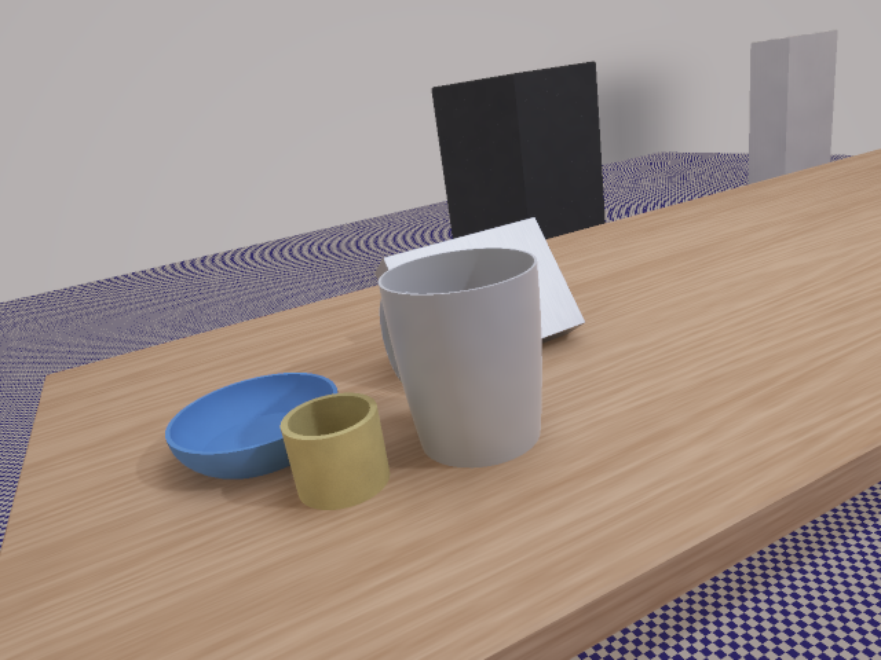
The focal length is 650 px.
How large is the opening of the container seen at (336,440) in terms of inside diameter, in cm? 5 centimeters.
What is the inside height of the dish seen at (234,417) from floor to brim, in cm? 3 centimeters.
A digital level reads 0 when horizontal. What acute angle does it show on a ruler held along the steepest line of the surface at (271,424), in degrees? 0 deg.
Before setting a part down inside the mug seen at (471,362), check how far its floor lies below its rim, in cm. 11 centimeters.
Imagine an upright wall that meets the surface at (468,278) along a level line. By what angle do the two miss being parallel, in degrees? 2 deg.
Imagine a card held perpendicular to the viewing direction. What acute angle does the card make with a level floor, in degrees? 70 deg.
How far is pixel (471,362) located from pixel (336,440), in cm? 9 centimeters.
